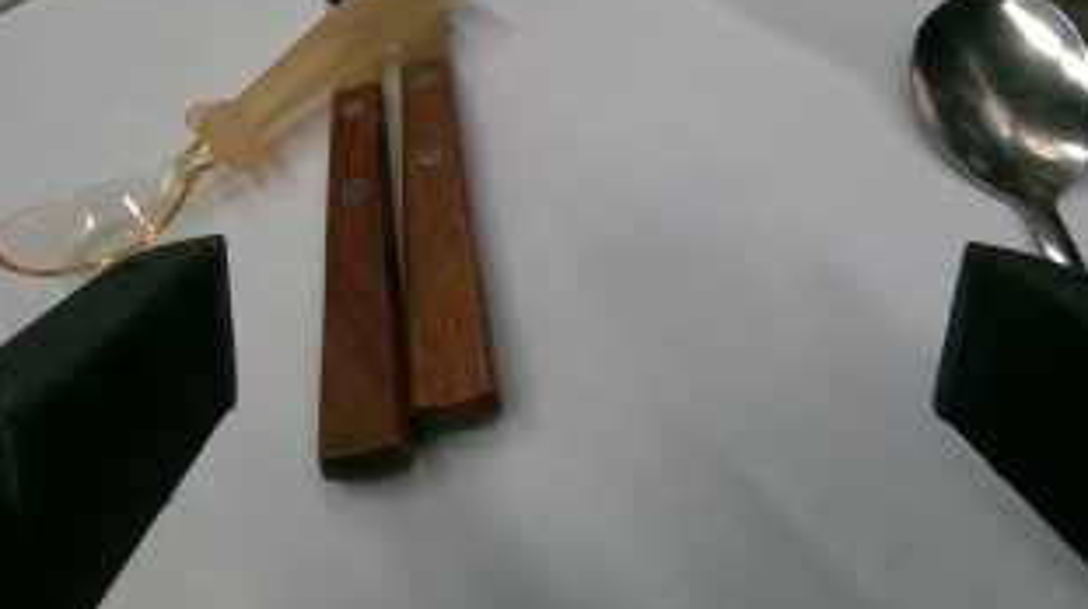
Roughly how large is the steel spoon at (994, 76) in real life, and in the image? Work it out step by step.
True size ≈ 4.4 cm
Edges: (928, 15), (1087, 163)
Apparent size = sqrt((1087 - 928)^2 + (163 - 15)^2) = 217 px
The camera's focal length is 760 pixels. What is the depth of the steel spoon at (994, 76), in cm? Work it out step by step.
Depth = focal length * true size / apparent size = 760 * 4.4 / 217 = 15.4 cm
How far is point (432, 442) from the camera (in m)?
0.136
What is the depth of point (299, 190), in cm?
18.0
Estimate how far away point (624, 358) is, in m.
0.142
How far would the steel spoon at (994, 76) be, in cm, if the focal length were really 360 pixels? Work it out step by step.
Depth = focal length * true size / apparent size = 360 * 4.4 / 217 = 7.3 cm
